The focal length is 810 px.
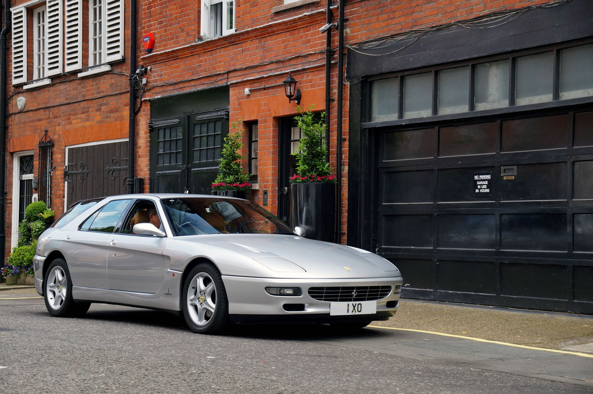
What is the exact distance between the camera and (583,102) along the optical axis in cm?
915

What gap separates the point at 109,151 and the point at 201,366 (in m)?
12.2

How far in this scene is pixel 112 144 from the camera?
17.0 meters

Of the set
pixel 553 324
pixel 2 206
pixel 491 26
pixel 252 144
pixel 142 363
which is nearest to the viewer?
pixel 142 363

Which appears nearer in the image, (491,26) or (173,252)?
(173,252)

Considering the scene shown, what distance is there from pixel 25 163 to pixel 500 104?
45.0ft

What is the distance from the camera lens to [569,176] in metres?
9.46

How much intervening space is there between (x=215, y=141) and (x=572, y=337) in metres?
8.25

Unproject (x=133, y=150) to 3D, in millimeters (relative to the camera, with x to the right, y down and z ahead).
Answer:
(-3293, -946, 16250)

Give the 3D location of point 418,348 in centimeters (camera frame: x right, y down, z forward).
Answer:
(102, 127, 675)

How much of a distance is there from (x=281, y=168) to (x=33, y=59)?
938cm

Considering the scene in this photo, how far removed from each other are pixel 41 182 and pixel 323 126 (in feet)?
31.6

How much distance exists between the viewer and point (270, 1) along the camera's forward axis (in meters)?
13.3

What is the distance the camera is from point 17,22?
1995 cm

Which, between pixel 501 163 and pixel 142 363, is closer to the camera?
pixel 142 363

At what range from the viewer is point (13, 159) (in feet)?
66.9

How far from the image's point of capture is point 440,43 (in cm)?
1071

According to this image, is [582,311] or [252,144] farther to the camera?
[252,144]

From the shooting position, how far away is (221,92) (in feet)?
47.1

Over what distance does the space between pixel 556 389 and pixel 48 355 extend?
11.7ft

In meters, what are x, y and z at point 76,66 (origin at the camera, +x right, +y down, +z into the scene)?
(-4.88, -2.88, 17.86)

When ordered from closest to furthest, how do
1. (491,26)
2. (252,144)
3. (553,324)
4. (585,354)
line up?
(585,354)
(553,324)
(491,26)
(252,144)

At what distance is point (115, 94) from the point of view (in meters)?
16.8
